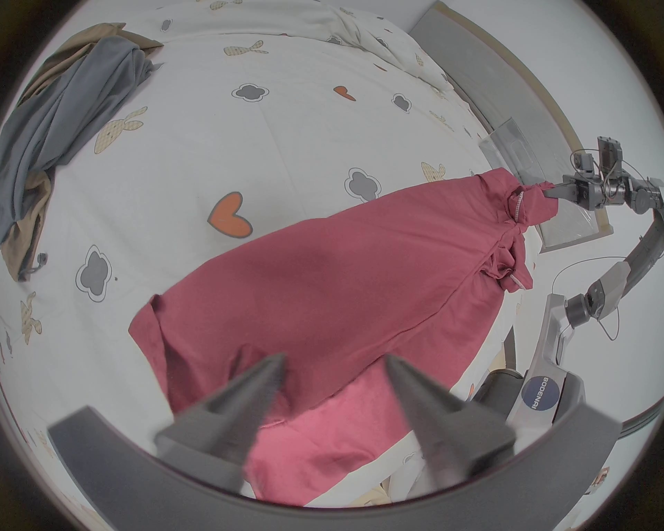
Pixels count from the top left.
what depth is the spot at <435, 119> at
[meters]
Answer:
roughly 0.315 meters
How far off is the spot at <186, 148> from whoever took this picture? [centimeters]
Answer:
roughly 12.4 centimeters
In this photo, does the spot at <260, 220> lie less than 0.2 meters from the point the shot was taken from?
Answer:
yes
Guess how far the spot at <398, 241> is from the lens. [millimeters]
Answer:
roughly 175 millimeters
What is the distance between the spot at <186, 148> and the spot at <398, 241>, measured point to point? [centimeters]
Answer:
roughly 23.4 centimeters
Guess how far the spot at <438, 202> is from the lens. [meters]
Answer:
roughly 0.214 meters
